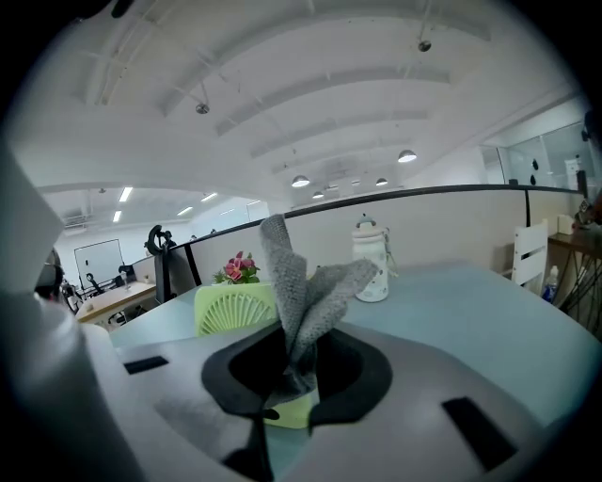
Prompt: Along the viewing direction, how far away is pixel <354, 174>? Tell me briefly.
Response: Somewhere near 533.0 cm.

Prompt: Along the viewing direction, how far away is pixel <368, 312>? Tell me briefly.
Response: Somewhere near 26.1 cm.

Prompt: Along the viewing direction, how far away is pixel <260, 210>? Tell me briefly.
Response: Somewhere near 506.5 cm.

